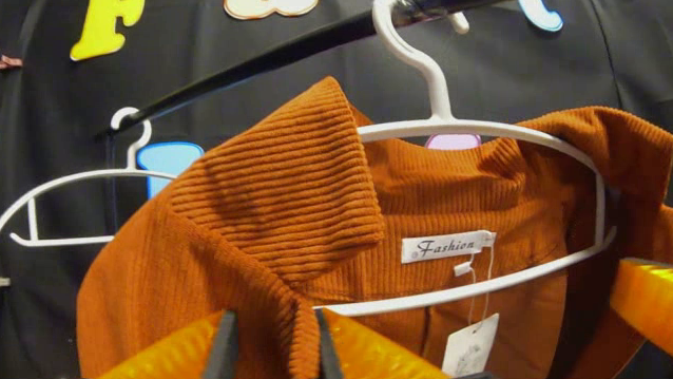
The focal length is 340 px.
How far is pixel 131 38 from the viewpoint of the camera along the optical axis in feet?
2.166

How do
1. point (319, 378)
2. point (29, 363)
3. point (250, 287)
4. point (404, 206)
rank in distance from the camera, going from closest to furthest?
point (319, 378) → point (250, 287) → point (404, 206) → point (29, 363)

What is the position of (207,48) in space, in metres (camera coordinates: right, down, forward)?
(-0.298, -0.381, 0.690)

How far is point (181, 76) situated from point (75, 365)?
950mm

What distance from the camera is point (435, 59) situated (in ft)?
2.325

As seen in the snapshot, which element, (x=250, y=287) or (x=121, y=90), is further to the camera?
(x=121, y=90)

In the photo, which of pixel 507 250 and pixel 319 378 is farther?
pixel 507 250

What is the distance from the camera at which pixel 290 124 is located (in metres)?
0.129

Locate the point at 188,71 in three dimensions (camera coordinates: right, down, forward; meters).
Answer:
(-0.339, -0.312, 0.683)

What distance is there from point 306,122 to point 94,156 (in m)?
0.762

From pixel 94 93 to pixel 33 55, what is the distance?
33.2 centimetres

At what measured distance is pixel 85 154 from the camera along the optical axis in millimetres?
642

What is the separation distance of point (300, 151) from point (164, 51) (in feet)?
2.518

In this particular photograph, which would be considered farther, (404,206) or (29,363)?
(29,363)

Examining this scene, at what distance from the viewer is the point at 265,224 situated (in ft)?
0.409

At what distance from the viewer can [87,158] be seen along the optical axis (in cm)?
64.3

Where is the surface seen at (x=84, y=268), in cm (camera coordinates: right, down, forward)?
(-58.4, 24.0, 62.4)

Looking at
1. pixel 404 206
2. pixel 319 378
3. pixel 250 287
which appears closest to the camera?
pixel 319 378

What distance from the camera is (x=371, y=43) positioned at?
71.3cm

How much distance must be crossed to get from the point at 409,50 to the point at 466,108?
62.9 cm

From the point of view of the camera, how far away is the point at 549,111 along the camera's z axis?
2.435ft

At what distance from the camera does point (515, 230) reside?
184 mm

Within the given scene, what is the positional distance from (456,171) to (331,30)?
0.413 feet
